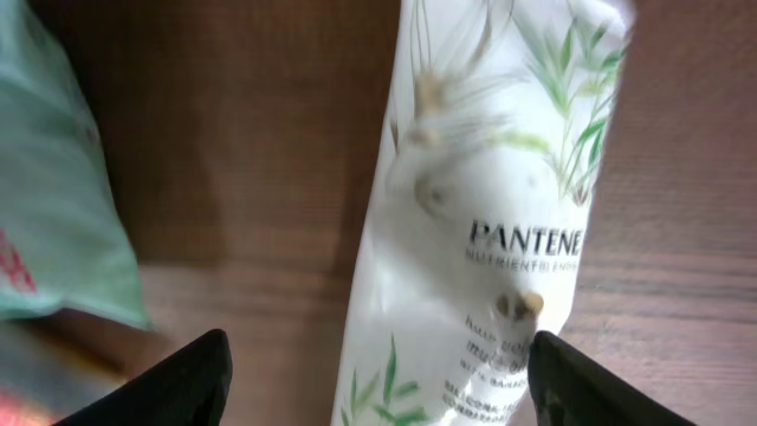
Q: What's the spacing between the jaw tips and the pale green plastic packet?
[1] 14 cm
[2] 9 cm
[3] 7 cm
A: 2
